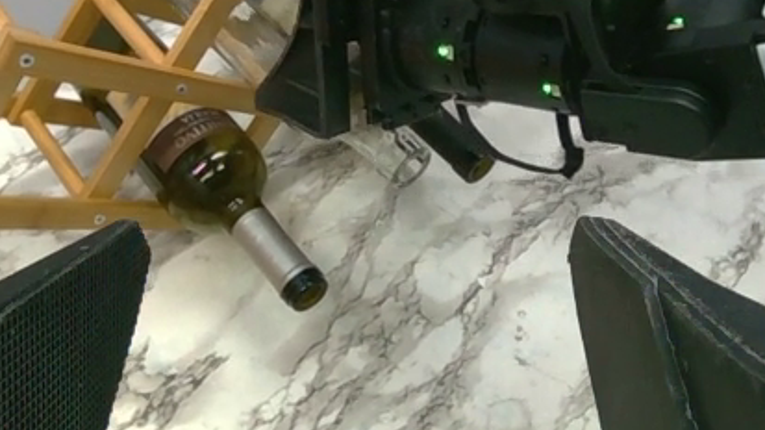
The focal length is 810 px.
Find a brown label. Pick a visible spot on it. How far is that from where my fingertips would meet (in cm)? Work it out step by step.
Where the fingertips would meet: pixel (357, 236), depth ≈ 14.9 cm
Brown label: pixel (200, 123), depth ≈ 53.3 cm
Forward = object depth - fingertip depth = 53.3 - 14.9 = 38.4 cm
Right of the fingertips ≈ -12.3 cm
Down from the fingertips ≈ -2.6 cm
Distance = √(forward² + right² + down²) = √(38.4² + (-12.3)² + (-2.6)²) = 40.4 cm
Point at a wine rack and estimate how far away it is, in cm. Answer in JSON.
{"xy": [37, 63], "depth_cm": 41.9}
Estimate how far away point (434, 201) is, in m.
0.635
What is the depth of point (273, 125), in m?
0.587
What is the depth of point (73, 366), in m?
0.113
